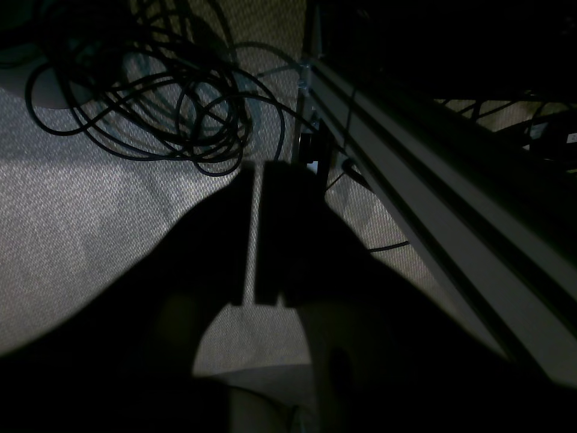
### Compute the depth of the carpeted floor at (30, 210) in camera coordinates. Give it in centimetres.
Approx. 67.5 centimetres

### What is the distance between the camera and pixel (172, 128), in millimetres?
Approx. 660 millimetres

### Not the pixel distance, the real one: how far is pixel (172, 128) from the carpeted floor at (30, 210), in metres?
Approx. 0.364 metres

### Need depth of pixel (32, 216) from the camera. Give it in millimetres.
Approx. 682 millimetres

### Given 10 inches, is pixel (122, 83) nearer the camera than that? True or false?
False

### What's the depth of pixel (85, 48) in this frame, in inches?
Approx. 20.4 inches

